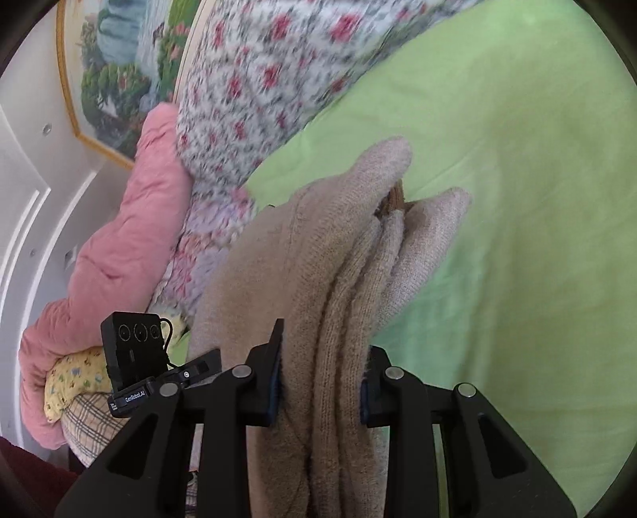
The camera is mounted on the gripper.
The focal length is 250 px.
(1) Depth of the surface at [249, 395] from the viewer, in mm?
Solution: The surface at [249, 395] sits about 74 millimetres away.
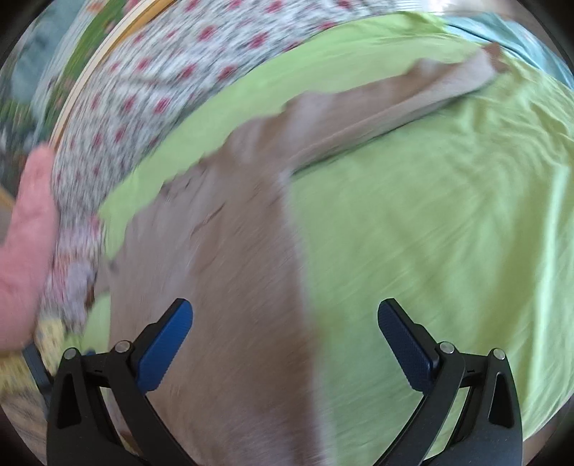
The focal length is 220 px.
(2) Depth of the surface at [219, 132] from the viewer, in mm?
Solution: The surface at [219, 132] sits about 455 millimetres away.
